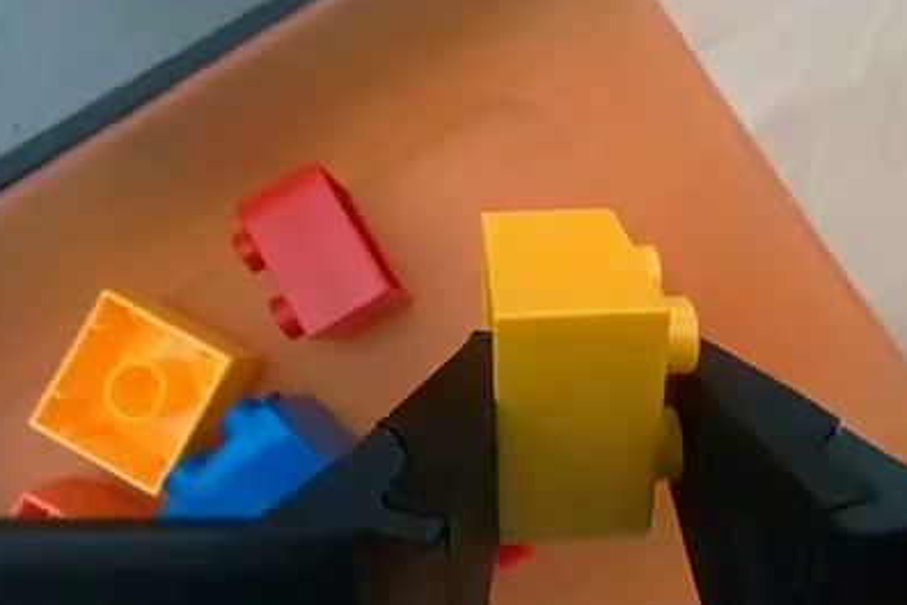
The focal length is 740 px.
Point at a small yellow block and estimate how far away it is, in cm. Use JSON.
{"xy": [569, 370], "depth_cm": 8.5}
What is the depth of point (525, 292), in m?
0.089
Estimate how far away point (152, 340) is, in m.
0.156
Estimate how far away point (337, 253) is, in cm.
14.8
